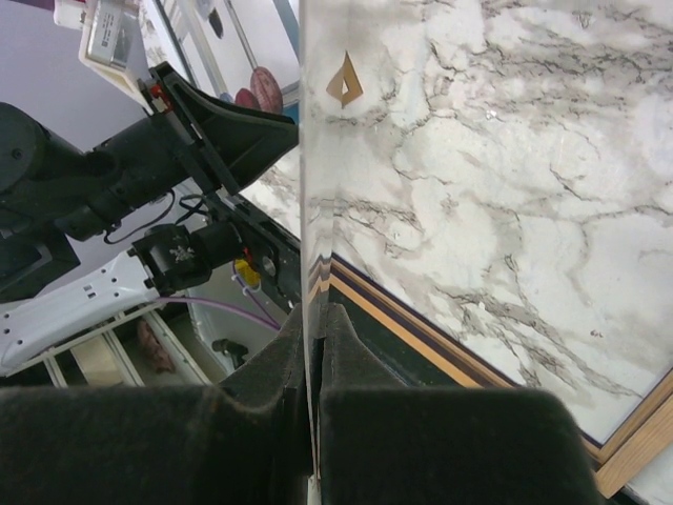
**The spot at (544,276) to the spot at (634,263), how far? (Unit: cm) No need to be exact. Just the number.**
5

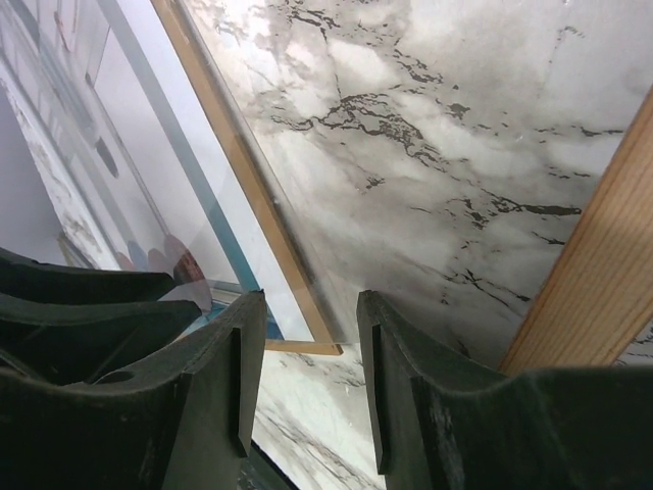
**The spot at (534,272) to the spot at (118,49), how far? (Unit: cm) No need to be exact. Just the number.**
21

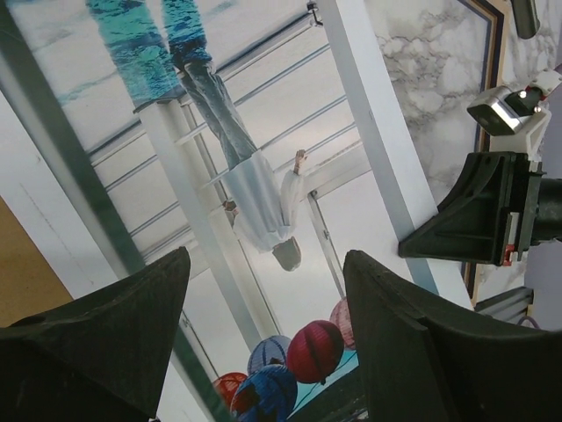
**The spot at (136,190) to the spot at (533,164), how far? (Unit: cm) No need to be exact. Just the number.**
31

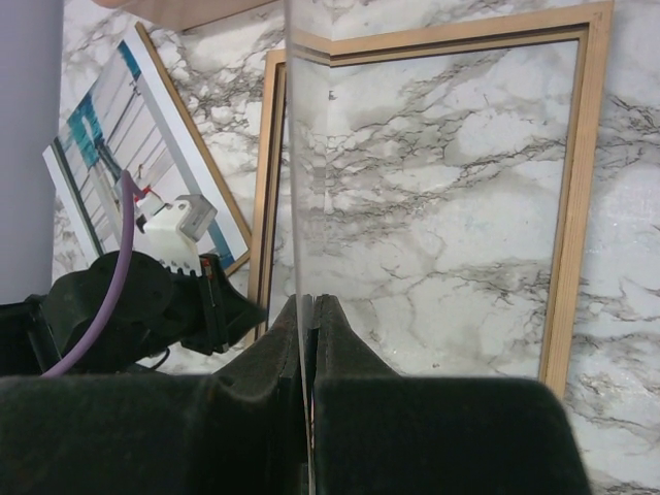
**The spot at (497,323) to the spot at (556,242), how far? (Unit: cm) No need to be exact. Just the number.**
9

